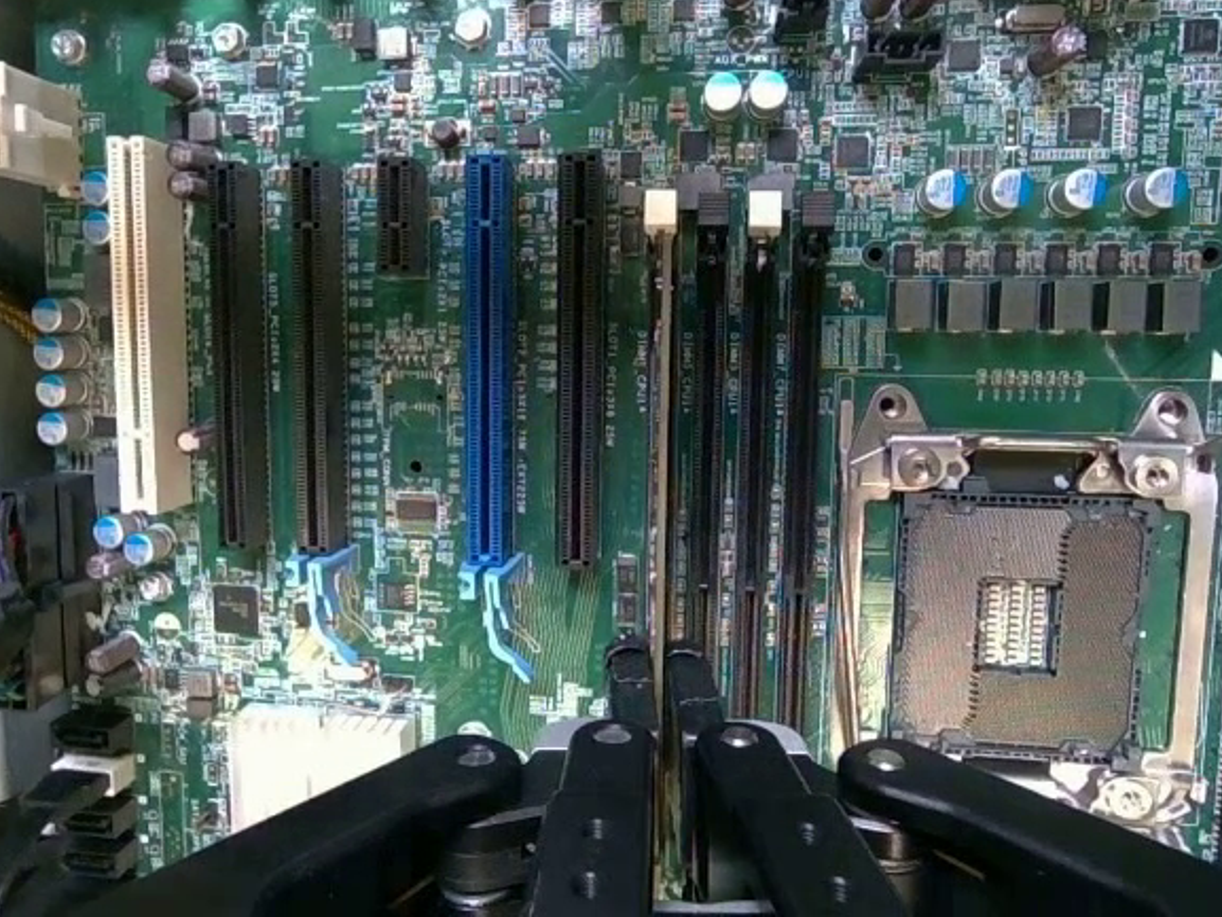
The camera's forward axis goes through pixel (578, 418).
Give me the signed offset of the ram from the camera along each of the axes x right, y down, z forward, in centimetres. (1.9, 0.3, 18.3)
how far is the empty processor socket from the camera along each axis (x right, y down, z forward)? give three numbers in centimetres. (9.4, 4.2, 17.9)
